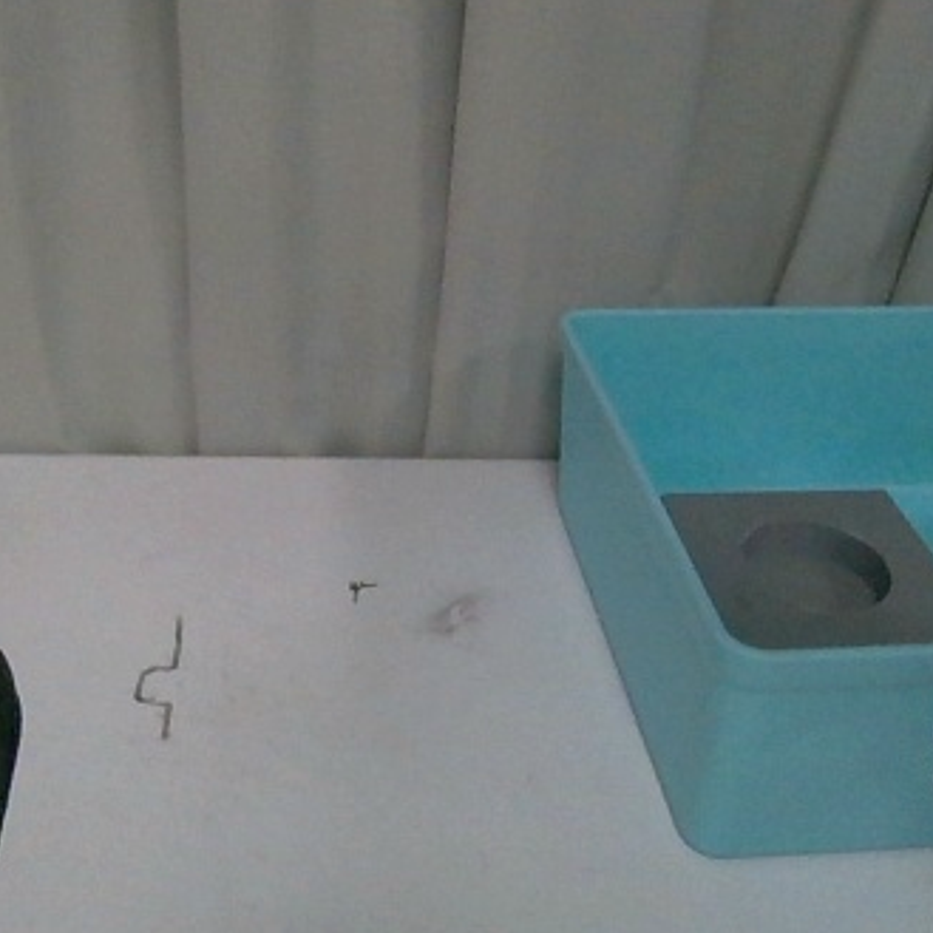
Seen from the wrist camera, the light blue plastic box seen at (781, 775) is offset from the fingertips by 13.0 cm right.
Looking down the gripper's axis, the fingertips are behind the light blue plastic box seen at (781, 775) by 18.3 cm.
